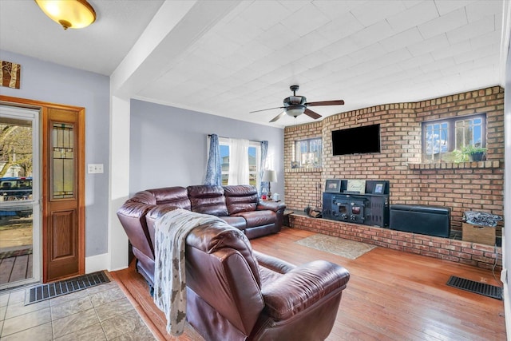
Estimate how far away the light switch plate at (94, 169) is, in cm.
301.6
